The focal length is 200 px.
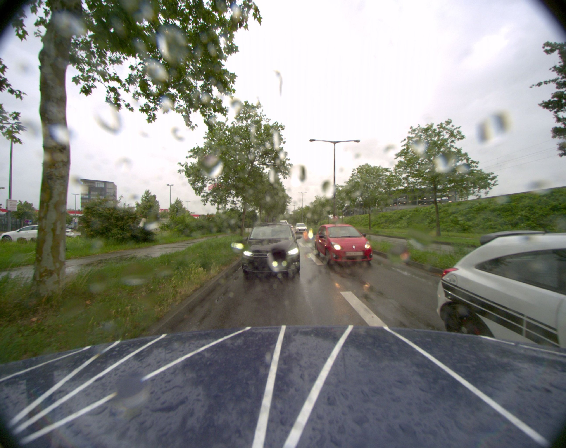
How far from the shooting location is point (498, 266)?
2.00 metres

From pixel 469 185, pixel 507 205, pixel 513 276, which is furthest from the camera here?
pixel 507 205

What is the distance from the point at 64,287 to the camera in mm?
3170

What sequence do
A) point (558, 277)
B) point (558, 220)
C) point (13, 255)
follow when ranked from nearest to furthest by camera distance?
point (558, 277) → point (13, 255) → point (558, 220)

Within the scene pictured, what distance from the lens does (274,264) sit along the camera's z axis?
5282mm

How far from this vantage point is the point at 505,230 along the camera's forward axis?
22.8m

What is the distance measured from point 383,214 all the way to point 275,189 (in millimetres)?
44211

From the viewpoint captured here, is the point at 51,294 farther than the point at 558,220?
No

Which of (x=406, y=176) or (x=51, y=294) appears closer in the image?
(x=51, y=294)

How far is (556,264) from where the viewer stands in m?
1.60

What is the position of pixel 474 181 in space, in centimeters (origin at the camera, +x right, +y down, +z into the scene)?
(1511, -352, 1576)

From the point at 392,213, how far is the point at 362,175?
32.0 metres

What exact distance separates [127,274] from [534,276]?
287 inches

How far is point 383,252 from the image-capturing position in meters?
9.14

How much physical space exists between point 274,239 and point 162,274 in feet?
14.2

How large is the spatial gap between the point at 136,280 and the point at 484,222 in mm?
36709

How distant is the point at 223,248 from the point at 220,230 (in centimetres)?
2273

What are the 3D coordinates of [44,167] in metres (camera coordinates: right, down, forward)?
(-3.66, -0.89, 3.04)

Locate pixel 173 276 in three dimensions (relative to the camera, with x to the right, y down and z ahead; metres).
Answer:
(-2.84, 1.29, 5.09)

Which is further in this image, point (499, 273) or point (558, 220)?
point (558, 220)

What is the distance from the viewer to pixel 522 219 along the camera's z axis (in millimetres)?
22798

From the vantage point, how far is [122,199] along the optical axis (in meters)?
14.8

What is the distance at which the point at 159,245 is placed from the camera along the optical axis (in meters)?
15.5
